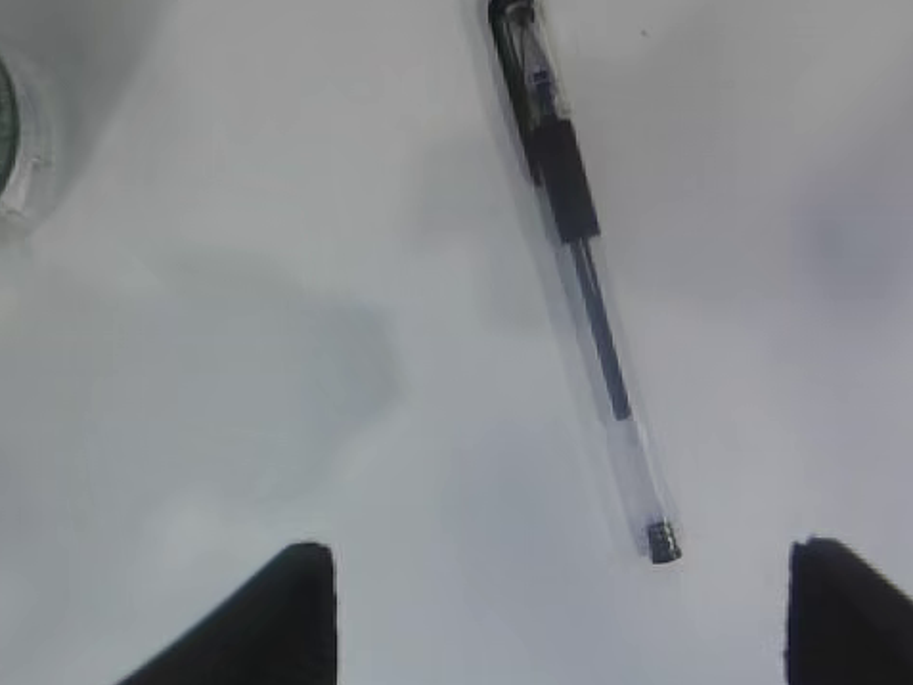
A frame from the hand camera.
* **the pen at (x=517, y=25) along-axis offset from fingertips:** 14.6 centimeters
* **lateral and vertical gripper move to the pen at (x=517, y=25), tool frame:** 1.1 centimeters left, 6.6 centimeters up
